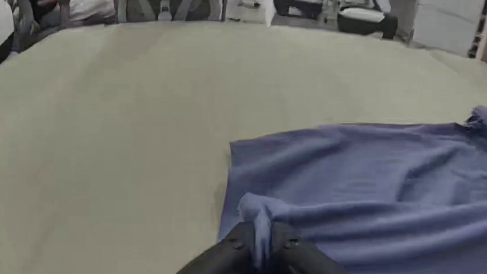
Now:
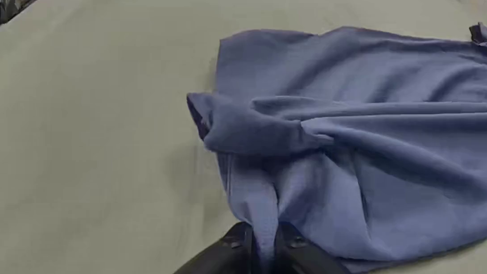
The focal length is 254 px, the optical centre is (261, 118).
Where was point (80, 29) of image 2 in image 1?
[87, 96]
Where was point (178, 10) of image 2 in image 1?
[185, 93]
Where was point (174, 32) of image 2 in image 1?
[180, 125]
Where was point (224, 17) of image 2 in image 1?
[230, 110]
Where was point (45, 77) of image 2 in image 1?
[52, 153]
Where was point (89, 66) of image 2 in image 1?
[96, 153]
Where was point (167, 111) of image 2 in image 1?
[171, 229]
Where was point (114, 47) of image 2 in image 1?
[121, 132]
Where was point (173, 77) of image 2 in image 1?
[177, 188]
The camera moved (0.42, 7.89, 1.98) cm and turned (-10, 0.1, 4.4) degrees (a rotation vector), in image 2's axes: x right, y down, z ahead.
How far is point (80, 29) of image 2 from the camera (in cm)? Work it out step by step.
Same point in image 1: (87, 96)
Lens distortion: too large to triangulate
Estimated depth ≈ 37.7 cm
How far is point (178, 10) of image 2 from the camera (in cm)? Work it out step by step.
Same point in image 1: (185, 93)
Lens distortion: too large to triangulate
Estimated depth ≈ 40.5 cm
